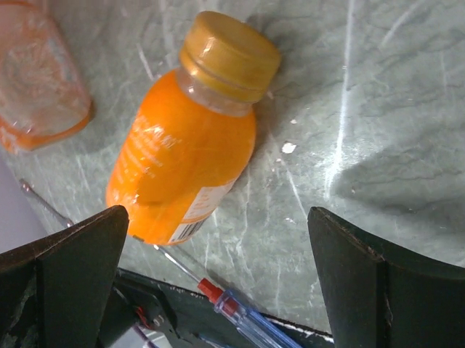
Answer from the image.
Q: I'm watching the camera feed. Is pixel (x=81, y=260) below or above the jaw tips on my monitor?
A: Below
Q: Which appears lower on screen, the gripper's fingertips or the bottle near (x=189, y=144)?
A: The gripper's fingertips
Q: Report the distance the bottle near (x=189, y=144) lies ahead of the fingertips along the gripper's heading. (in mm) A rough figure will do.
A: 13 mm
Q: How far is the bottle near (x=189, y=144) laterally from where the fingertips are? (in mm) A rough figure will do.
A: Left: 12 mm
